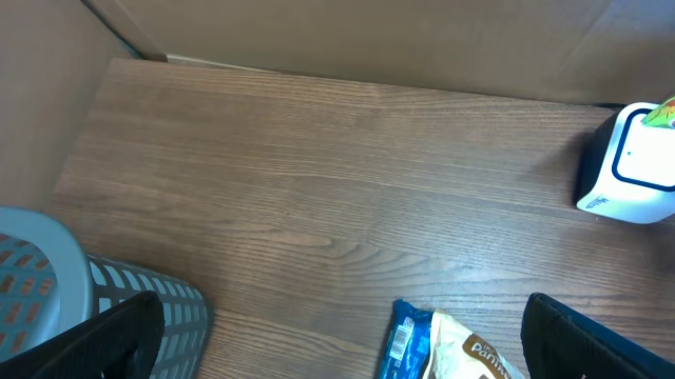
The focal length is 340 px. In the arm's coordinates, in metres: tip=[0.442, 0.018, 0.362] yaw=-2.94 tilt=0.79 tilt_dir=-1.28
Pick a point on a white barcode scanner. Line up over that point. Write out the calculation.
White barcode scanner: at (624, 193)
Going straight down, the gripper lands at: (364, 308)
Offset right in the image ≈ 0.303 m
Offset up in the image ≈ 0.126 m
Image right, in the arm's axes = (cos(yaw), sin(yaw)) = (cos(-2.94), sin(-2.94)) = (-0.980, -0.200)
Image up, in the arm's axes = (-sin(yaw), cos(yaw)) = (0.200, -0.980)
Move = offset right × image right + offset up × image up = 0.303 × (-0.980, -0.200) + 0.126 × (0.200, -0.980) = (-0.272, -0.184) m
New position = tip + move = (0.442, 0.018) + (-0.272, -0.184) = (0.170, -0.166) m
Distance to move = √((-0.272)² + (-0.184)²) = 0.328 m
Lined up before the move (within 0.02 m)? 0.328 ≥ 0.02, so no
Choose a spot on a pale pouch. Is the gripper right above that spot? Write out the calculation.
Pale pouch: at (465, 358)
Going straight down, the gripper lands at: (364, 308)
Offset right in the image ≈ 0.115 m
Offset up in the image ≈ -0.054 m
Image right, in the arm's axes = (cos(yaw), sin(yaw)) = (cos(-2.94), sin(-2.94)) = (-0.980, -0.200)
Image up, in the arm's axes = (-sin(yaw), cos(yaw)) = (0.200, -0.980)
Move = offset right × image right + offset up × image up = 0.115 × (-0.980, -0.200) + (-0.054) × (0.200, -0.980) = (-0.124, 0.030) m
New position = tip + move = (0.442, 0.018) + (-0.124, 0.030) = (0.318, 0.048) m
Distance to move = √((-0.124)² + 0.030²) = 0.128 m
Lined up (within 0.02 m)? 0.128 ≥ 0.02, so no
